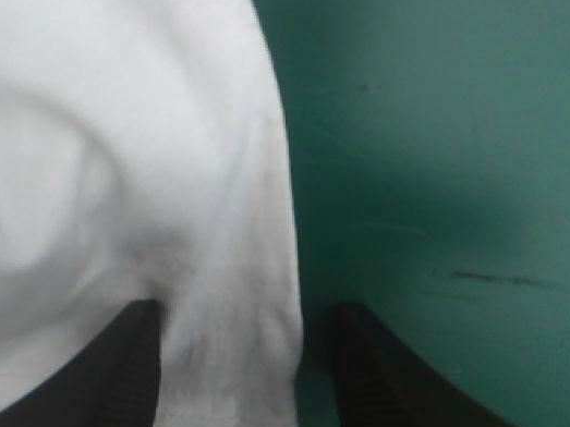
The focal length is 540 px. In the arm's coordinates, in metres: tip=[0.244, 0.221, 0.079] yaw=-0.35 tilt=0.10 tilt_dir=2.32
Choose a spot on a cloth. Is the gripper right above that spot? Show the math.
Cloth: at (232, 400)
Where the gripper would land: (246, 340)
Offset right in the picture ≈ -0.003 m
Offset up in the picture ≈ -0.013 m
Picture right, in the arm's axes = (cos(yaw), sin(yaw)) = (cos(-0.35), sin(-0.35)) = (0.939, -0.343)
Picture up, in the arm's axes = (-sin(yaw), cos(yaw)) = (0.343, 0.939)
Move = offset right * picture right + offset up * picture up = -0.003 * (0.939, -0.343) + (-0.013) * (0.343, 0.939) = (-0.007, -0.011) m
Goal = tip + move = (0.244, 0.221) + (-0.007, -0.011) = (0.237, 0.210) m
Distance to move = sqrt((-0.007)^2 + (-0.011)^2) = 0.013 m
Lined up (within 0.02 m)? 0.013 < 0.02, so yes
